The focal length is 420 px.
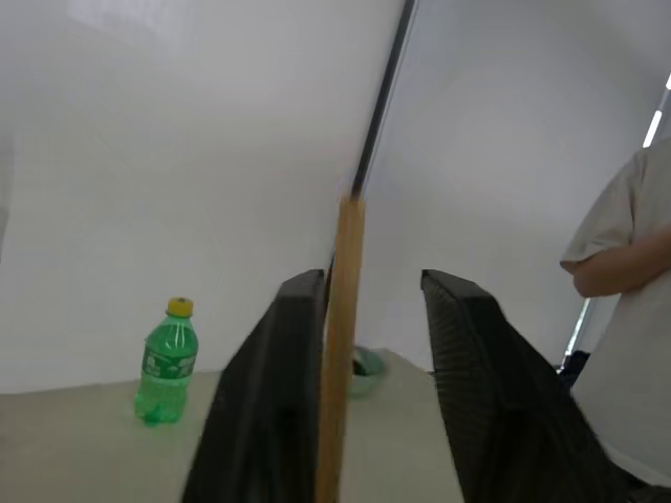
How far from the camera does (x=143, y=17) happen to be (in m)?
0.54

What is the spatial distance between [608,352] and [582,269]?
177 millimetres

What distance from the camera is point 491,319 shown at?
0.07 metres

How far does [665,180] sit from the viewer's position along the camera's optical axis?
0.82 m

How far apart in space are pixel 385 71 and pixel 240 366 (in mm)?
867

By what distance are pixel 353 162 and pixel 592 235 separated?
529 millimetres

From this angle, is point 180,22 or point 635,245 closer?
point 180,22

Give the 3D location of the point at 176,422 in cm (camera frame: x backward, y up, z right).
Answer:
(-53.6, -22.2, -20.6)

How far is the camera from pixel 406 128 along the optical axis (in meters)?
0.89

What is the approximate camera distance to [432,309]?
94 millimetres

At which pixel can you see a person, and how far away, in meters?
(628,315), 0.831 meters

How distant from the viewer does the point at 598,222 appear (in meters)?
0.87

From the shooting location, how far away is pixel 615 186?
2.874 feet

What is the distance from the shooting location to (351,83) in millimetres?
814

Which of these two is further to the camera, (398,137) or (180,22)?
(398,137)

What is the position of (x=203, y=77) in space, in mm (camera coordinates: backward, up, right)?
(-616, 264, -196)

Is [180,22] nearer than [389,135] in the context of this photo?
Yes

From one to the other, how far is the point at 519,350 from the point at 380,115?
0.84 metres
